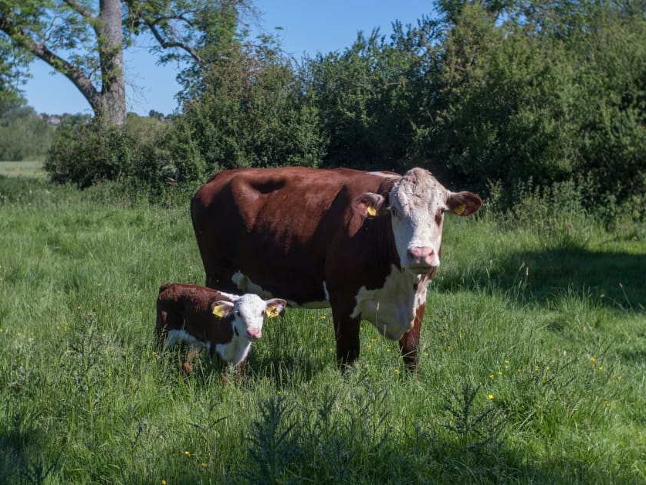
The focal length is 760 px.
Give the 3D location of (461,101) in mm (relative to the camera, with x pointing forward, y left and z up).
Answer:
(15742, -2845, 2902)

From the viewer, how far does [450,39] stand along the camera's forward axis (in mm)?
16122

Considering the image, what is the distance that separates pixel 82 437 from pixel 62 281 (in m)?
4.56

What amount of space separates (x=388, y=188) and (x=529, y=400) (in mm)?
1749

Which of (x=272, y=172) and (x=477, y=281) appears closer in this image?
(x=272, y=172)

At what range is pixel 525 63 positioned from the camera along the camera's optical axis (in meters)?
14.8

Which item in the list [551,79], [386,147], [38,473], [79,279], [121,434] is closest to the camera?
[38,473]

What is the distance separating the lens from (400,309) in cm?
561

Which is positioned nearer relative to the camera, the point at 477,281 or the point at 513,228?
the point at 477,281

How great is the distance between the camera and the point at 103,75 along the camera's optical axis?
72.2 feet

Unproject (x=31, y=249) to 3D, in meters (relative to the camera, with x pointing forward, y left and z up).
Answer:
(10.64, 4.11, -0.09)

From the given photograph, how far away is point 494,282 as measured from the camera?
8942 millimetres

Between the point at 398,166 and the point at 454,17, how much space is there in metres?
3.66

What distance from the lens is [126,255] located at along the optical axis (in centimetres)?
985

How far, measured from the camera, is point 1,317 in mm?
7339

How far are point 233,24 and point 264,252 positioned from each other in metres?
19.9

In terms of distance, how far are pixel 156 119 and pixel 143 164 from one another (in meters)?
2.77

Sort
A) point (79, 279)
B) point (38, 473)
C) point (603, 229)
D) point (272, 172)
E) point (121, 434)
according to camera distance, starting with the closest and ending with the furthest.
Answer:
point (38, 473) → point (121, 434) → point (272, 172) → point (79, 279) → point (603, 229)

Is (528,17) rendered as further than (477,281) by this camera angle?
Yes

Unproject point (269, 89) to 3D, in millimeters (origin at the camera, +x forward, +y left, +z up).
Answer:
(18867, 1323, 3784)

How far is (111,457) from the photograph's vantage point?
4129 mm

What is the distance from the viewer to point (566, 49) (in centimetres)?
1677

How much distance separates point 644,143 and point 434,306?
7220mm
